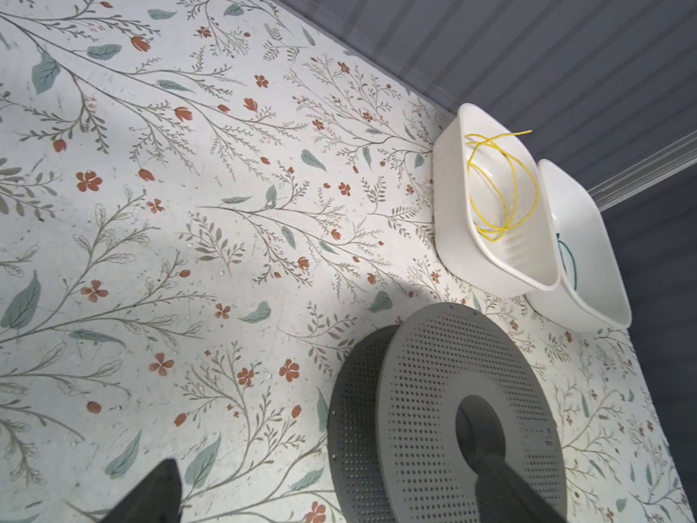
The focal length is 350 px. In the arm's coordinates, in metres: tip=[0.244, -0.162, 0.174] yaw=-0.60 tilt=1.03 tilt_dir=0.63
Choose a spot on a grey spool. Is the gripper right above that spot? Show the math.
Grey spool: pixel (451, 358)
Spot straight below the gripper: (199, 477)
Error right in the picture ≈ 0.170 m
Error up in the picture ≈ 0.076 m
Picture right, in the arm's axes = (cos(yaw), sin(yaw)) = (cos(-0.60), sin(-0.60)) = (0.825, -0.565)
Picture up, in the arm's axes = (-sin(yaw), cos(yaw)) = (0.565, 0.825)
Move = error right × picture right + error up × picture up = 0.170 × (0.825, -0.565) + 0.076 × (0.565, 0.825) = (0.183, -0.033) m
Target = tip + move = (0.244, -0.162) + (0.183, -0.033) = (0.427, -0.195) m
Distance to move = √(0.183² + (-0.033)²) = 0.186 m
Lined up (within 0.02 m)? 0.186 ≥ 0.02, so no
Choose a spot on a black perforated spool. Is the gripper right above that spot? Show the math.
Black perforated spool: pixel (354, 466)
Spot straight below the gripper: (199, 477)
Error right in the picture ≈ 0.109 m
Error up in the picture ≈ 0.005 m
Picture right, in the arm's axes = (cos(yaw), sin(yaw)) = (cos(-0.60), sin(-0.60)) = (0.825, -0.565)
Picture up, in the arm's axes = (-sin(yaw), cos(yaw)) = (0.565, 0.825)
Move = error right × picture right + error up × picture up = 0.109 × (0.825, -0.565) + 0.005 × (0.565, 0.825) = (0.093, -0.057) m
Target = tip + move = (0.244, -0.162) + (0.093, -0.057) = (0.337, -0.219) m
Distance to move = √(0.093² + (-0.057)²) = 0.109 m
Lined up (within 0.02 m)? 0.109 ≥ 0.02, so no
